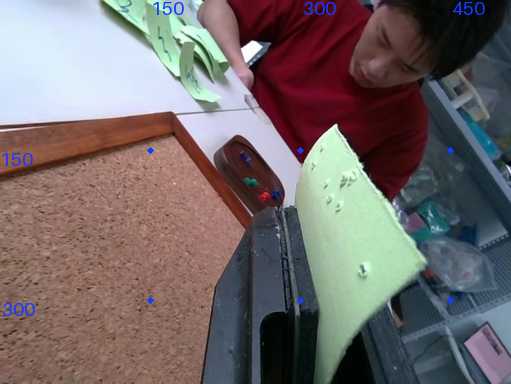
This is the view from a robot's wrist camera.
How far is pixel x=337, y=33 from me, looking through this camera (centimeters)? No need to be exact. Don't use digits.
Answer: Sixty-nine centimetres.
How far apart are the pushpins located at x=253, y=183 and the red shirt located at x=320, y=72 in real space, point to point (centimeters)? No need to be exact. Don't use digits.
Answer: Fifty-one centimetres.
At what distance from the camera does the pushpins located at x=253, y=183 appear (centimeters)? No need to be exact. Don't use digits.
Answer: Thirty-two centimetres.
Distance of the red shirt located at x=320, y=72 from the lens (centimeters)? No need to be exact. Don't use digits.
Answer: Seventy-two centimetres.
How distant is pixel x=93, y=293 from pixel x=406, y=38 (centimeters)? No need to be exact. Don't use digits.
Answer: Fifty-nine centimetres.
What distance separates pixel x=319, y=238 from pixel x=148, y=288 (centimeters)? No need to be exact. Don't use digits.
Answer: Eleven centimetres.
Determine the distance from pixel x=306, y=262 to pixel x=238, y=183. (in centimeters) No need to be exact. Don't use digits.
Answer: Twenty-four centimetres.
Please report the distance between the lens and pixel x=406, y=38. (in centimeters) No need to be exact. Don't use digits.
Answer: Fifty-two centimetres.
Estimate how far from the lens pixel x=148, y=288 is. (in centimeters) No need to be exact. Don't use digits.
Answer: Fifteen centimetres.
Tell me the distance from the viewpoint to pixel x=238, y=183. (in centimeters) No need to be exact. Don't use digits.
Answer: Thirty centimetres.
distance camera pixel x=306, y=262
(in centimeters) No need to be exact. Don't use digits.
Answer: Seven centimetres.
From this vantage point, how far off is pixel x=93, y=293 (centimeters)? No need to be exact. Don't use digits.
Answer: Thirteen centimetres.
